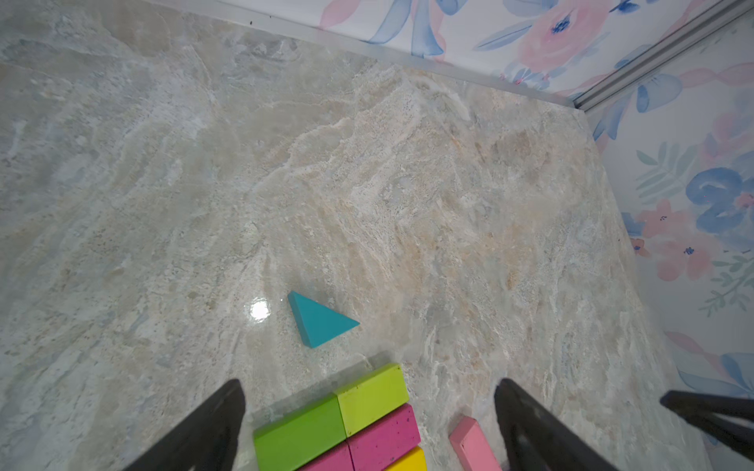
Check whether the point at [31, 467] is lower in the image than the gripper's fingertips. yes
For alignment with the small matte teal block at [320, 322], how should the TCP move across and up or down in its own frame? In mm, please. left by 39mm, then down by 56mm
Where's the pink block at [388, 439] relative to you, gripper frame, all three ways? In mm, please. right by 14mm, then down by 140mm, then forward by 58mm
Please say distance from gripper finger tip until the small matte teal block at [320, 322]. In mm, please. 113mm
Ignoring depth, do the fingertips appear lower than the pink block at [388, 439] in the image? no
